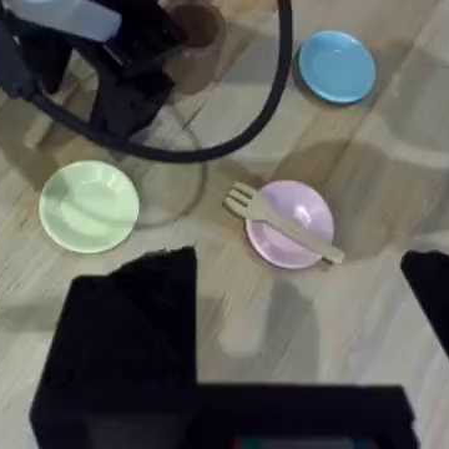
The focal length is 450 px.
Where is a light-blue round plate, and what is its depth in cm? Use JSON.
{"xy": [337, 65], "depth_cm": 45.2}
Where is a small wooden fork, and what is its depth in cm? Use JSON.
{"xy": [283, 225], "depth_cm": 38.7}
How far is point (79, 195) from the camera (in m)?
0.38
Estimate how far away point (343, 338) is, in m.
0.39
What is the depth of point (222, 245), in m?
0.39
